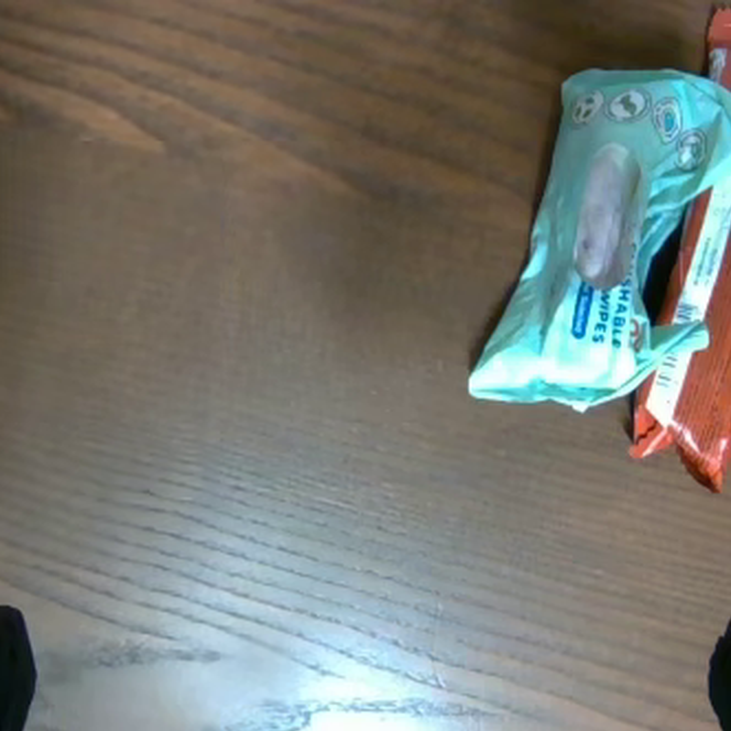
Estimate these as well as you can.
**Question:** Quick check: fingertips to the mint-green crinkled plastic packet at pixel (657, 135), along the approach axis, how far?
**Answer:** 0.163 metres.

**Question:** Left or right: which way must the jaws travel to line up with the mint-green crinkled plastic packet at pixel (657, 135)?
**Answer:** Right.

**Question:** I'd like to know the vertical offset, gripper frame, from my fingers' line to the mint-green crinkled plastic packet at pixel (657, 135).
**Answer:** 0.048 metres up.

